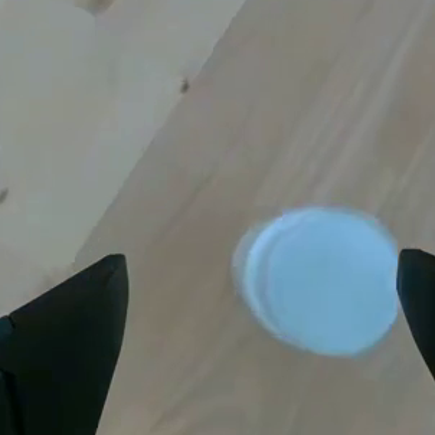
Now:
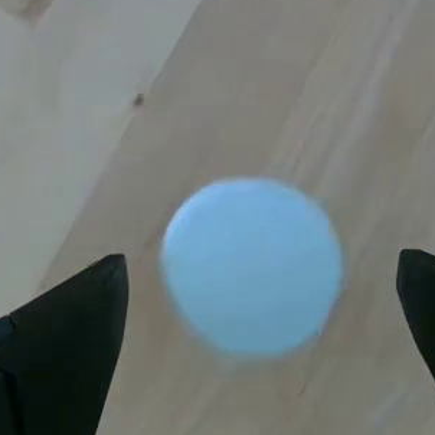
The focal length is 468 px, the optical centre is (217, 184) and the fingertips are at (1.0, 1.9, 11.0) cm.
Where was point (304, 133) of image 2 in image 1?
[322, 122]
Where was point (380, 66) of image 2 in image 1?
[393, 70]
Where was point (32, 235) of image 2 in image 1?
[84, 195]
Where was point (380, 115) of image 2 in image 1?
[390, 112]
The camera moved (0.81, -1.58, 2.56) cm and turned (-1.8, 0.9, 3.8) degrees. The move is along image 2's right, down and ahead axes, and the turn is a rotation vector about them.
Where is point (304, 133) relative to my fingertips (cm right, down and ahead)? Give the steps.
Match in image 1: (322, 122)
Lens distortion: small
Corrected for the turn = (322, 122) rotated by (1.8, -0.9, -3.8) degrees = (310, 101)
Disparity in y = 101 − 133 = -32 px
Pixels from centre = 101 − 184 = -83 px
Depth = (focal length × move down − pixels from centre × move ahead) ÷ disparity = (468 × (-1.58) − (-83) × 2.56) ÷ (-32) = (-739.44 − (-212.48)) ÷ (-32) = -526.96 ÷ (-32) = 16.5 cm
Right of the camera = (x − centre x) × depth ÷ focal length = (304 − 217) × 16.5 ÷ 468 = 3.1 cm
Down from the camera = (y − centre y) × depth ÷ focal length = (133 − 184) × 16.5 ÷ 468 = -1.8 cm
From the fingertips = (right, down, depth) − fingertips = (3.1, -1.8, 16.5) − (1.0, 1.9, 11.0) = (2.1, -3.7, 5.5) cm
If I closed now, would that point be between the fingertips? no
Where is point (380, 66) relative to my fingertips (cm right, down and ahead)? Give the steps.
Match in image 1: (393, 70)
Lens distortion: small
Corrected for the turn = (393, 70) rotated by (1.8, -0.9, -3.8) degrees = (378, 44)
Disparity in y = 44 − 66 = -22 px
Pixels from centre = 44 − 184 = -140 px
Depth = (focal length × move down − pixels from centre × move ahead) ÷ disparity = (468 × (-1.58) − (-140) × 2.56) ÷ (-22) = (-739.44 − (-358.4)) ÷ (-22) = -381.04 ÷ (-22) = 17.3 cm
Right of the camera = (x − centre x) × depth ÷ focal length = (380 − 217) × 17.3 ÷ 468 = 6.0 cm
Down from the camera = (y − centre y) × depth ÷ focal length = (66 − 184) × 17.3 ÷ 468 = -4.4 cm
From the fingertips = (right, down, depth) − fingertips = (6.0, -4.4, 17.3) − (1.0, 1.9, 11.0) = (5.0, -6.3, 6.3) cm
If I closed now, would that point be between the fingertips? no
